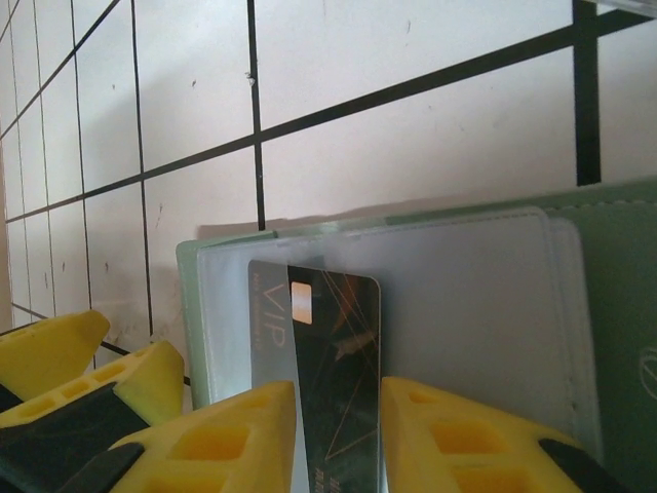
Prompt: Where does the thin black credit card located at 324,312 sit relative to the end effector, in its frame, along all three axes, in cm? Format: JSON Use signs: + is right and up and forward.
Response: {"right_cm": -0.3, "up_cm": 0.7, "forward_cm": 2.4}

